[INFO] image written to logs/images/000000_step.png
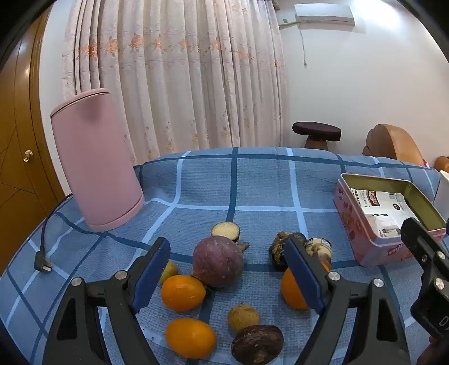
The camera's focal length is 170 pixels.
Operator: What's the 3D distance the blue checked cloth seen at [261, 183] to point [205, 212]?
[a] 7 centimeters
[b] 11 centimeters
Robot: b
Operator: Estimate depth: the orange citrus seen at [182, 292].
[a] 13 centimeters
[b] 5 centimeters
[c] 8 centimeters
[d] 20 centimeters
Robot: a
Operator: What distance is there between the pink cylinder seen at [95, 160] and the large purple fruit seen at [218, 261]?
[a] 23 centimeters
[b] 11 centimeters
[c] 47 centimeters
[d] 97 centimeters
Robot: a
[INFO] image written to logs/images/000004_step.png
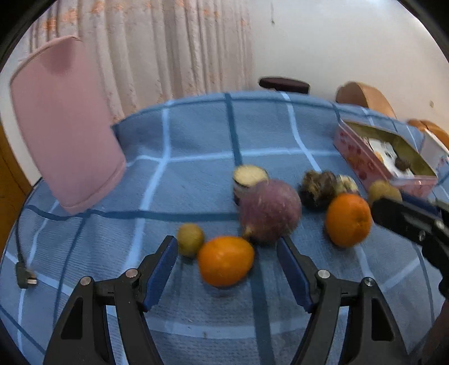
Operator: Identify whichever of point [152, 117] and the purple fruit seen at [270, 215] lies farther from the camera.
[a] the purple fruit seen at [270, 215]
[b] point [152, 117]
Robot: b
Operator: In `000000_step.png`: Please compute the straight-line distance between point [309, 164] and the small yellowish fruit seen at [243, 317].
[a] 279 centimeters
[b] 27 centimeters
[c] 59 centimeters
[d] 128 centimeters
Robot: b
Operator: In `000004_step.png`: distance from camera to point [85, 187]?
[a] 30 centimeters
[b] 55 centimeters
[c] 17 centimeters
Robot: c
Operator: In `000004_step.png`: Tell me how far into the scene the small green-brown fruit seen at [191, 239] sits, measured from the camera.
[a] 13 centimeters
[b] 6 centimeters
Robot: a
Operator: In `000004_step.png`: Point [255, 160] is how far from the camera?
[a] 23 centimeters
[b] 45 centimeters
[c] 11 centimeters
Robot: a
